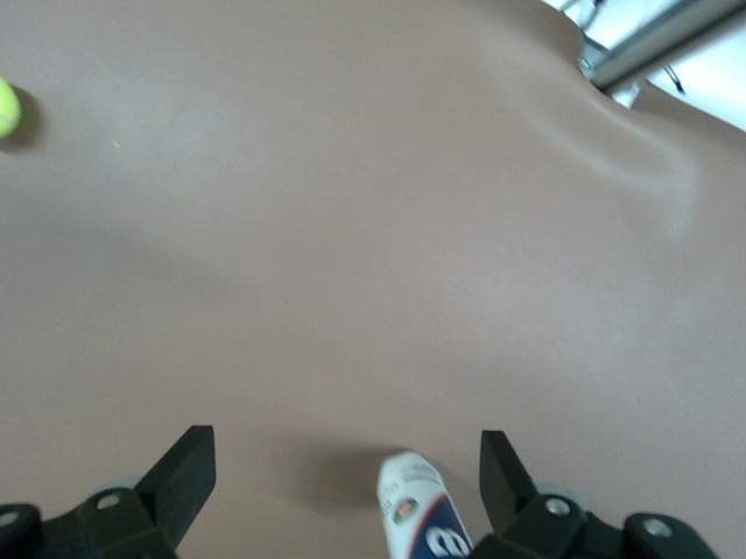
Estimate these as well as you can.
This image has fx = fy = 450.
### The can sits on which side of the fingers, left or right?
Right

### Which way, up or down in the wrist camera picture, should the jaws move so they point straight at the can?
Down

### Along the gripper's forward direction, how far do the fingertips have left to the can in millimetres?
235 mm

